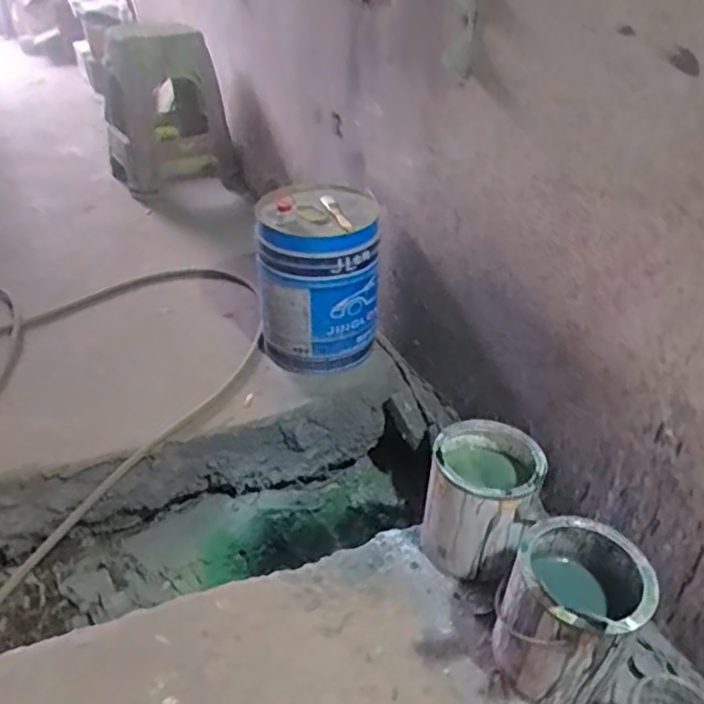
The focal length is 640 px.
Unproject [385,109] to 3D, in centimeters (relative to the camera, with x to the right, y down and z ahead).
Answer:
(7.0, -50.7, 133.0)

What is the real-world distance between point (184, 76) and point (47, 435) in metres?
1.28

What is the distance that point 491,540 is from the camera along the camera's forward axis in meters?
0.95

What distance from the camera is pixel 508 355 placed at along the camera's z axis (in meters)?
1.16

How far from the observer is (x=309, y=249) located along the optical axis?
129.0 centimetres

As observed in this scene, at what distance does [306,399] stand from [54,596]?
2.039 ft

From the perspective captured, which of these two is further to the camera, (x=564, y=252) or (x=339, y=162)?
(x=339, y=162)

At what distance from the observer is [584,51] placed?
825 millimetres

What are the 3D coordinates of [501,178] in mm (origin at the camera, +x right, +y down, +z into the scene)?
(246, -286, 1049)

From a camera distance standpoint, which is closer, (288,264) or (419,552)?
(419,552)

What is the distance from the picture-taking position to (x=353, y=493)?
4.949 feet

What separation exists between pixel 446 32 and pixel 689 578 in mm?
910

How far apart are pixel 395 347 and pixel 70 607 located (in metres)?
0.86

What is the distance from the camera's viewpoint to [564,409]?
3.411 ft

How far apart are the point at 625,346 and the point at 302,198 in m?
0.76

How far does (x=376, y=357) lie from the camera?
1.55m

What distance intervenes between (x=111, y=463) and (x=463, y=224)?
0.81m

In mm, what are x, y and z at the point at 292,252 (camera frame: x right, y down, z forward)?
(-120, -200, 1285)

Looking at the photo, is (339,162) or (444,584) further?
(339,162)

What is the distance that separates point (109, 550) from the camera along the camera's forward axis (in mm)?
1335

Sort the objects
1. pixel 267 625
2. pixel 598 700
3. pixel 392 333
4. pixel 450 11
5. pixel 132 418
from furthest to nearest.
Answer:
pixel 392 333 > pixel 132 418 > pixel 450 11 > pixel 267 625 > pixel 598 700

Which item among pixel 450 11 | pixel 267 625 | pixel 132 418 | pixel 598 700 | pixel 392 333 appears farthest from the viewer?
pixel 392 333

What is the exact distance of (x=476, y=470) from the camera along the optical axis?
3.461 feet
